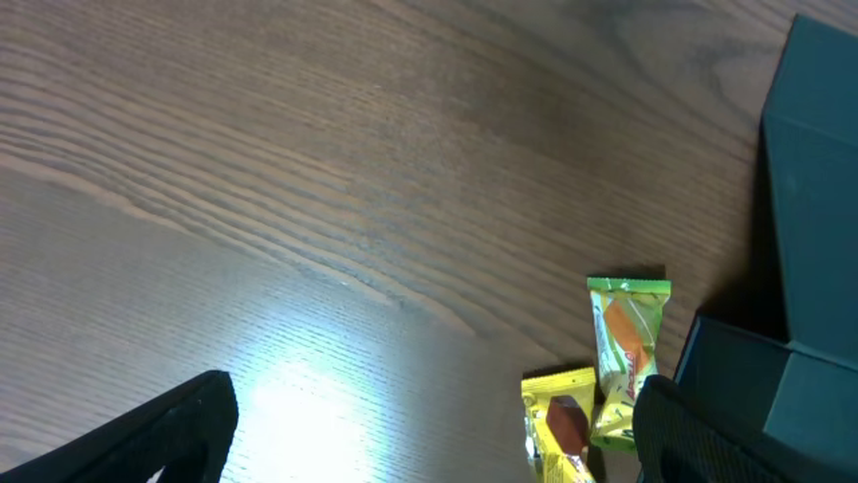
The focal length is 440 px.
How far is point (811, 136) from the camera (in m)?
0.320
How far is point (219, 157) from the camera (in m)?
0.309
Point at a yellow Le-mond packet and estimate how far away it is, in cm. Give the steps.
Location: (558, 395)
Edges: (526, 425), (589, 425)
Apparent size = 589 - 526 = 63 px
Physical size ≈ 4.3 cm
Distance = focal length * physical size / apparent size = 440 * 4.3 / 63 = 30.0 cm
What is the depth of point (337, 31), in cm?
30.9
